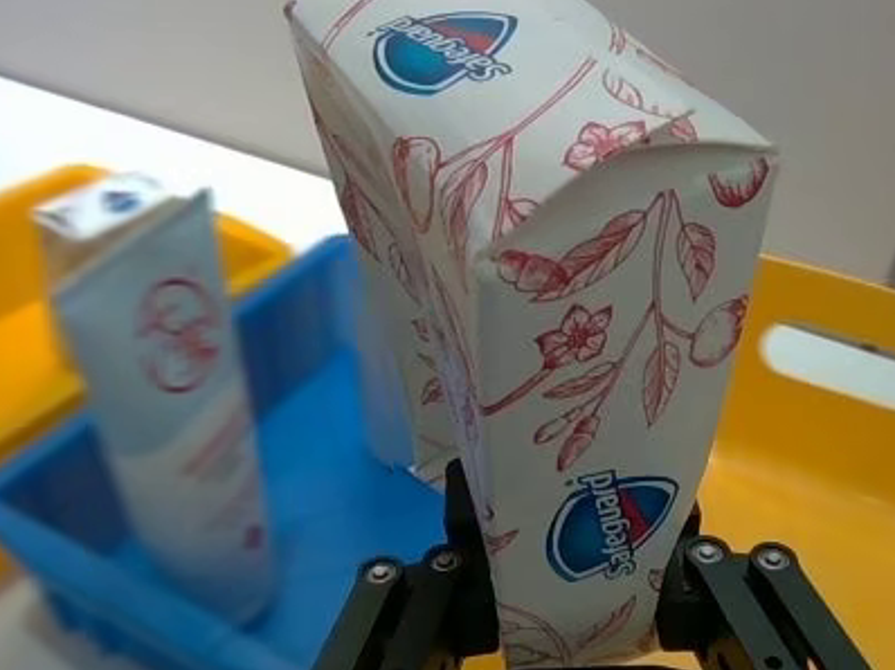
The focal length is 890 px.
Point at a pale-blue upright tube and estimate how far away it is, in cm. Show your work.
Pixel: (181, 412)
Opposite edges: (94, 416), (249, 386)
Span in pixels = √((249 - 94)² + (416 - 386)²) = 158 px
Physical span ≈ 5.6 cm
Depth = focal length · physical span / span in pixels = 890 · 5.6 / 158 = 31.5 cm
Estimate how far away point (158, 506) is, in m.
0.301
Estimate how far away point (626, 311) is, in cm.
9.8
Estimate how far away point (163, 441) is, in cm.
28.9
